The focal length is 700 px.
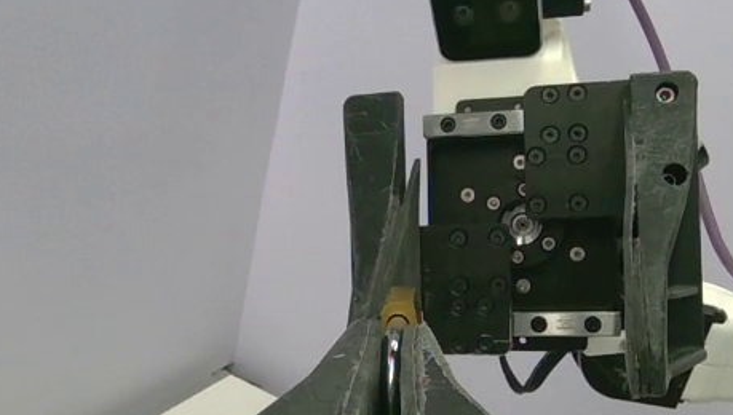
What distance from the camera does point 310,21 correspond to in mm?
952

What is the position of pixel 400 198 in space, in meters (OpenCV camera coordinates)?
(0.012, -0.003, 0.243)

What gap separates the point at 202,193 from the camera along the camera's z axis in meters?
0.90

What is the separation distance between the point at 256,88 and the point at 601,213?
2.405ft

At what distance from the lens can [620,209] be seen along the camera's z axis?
245 millimetres

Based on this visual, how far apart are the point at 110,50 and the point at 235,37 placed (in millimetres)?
188

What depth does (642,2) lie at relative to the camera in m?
0.76

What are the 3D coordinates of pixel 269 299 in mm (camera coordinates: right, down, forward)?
(-146, 140, 1058)

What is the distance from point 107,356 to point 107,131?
0.28m

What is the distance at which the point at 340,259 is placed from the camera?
38.91 inches

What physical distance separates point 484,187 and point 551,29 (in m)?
0.07

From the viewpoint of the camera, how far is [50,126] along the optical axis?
676mm

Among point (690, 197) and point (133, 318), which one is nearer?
point (690, 197)

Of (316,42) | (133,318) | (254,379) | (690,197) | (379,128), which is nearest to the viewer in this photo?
(690,197)

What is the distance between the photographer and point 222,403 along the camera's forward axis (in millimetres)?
977

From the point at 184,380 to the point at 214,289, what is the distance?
0.14 metres

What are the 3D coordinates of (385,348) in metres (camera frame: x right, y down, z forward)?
(0.004, 0.025, 0.123)

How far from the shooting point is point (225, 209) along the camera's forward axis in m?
0.96

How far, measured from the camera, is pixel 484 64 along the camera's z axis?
27.9cm

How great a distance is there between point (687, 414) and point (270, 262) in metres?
0.61

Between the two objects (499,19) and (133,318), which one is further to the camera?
(133,318)

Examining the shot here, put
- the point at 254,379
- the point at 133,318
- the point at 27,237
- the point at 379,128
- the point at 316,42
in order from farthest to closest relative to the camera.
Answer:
the point at 254,379
the point at 316,42
the point at 133,318
the point at 27,237
the point at 379,128

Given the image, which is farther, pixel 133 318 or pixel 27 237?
pixel 133 318
